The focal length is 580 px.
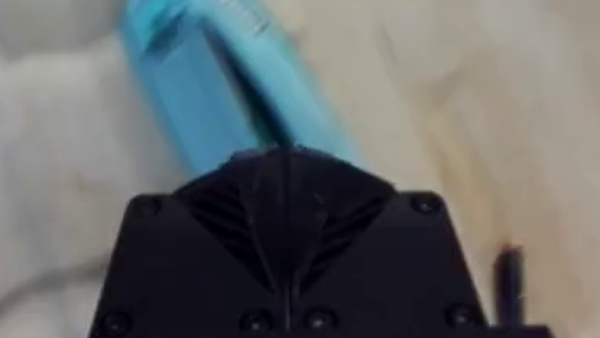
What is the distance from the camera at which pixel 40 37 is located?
1.089ft

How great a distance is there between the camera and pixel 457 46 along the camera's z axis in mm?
390

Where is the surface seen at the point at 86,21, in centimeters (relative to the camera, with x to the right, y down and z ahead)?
(-12.9, -8.9, 33.8)

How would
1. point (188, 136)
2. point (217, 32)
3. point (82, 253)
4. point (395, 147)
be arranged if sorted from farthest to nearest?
point (395, 147)
point (82, 253)
point (188, 136)
point (217, 32)

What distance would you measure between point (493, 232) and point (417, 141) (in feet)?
0.254

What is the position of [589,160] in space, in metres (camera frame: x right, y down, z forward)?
(0.199, -0.007, 0.405)

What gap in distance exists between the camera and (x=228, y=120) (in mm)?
269

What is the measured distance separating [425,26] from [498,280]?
0.172 meters

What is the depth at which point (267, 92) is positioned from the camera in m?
0.261

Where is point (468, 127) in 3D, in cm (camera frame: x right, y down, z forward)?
(11.2, -2.8, 38.7)

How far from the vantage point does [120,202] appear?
337 millimetres

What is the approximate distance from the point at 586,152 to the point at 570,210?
43mm

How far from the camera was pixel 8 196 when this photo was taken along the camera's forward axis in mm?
324

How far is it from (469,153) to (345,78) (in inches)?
3.83

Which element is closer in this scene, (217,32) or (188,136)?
(217,32)

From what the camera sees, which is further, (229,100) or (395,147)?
(395,147)

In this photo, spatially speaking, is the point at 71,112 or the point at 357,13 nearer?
the point at 71,112

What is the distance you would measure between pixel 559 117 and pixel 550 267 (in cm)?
10.2

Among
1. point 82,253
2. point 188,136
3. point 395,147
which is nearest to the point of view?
point 188,136

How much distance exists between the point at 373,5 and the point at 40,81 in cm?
21.5

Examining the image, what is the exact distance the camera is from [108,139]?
337 mm

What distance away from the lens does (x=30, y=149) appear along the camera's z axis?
32.8cm

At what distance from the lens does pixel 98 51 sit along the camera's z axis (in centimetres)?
33.9
